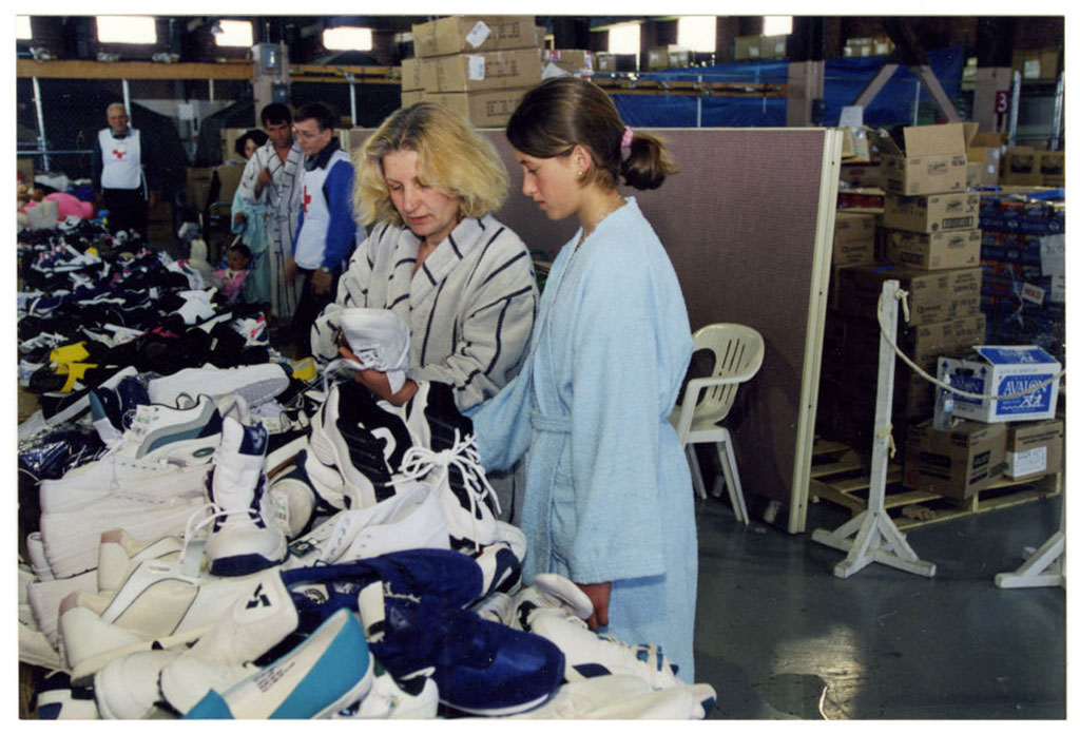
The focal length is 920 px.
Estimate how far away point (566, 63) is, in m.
6.506
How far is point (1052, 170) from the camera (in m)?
8.199
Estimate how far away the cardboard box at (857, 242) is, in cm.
438.7
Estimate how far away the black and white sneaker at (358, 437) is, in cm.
141.4
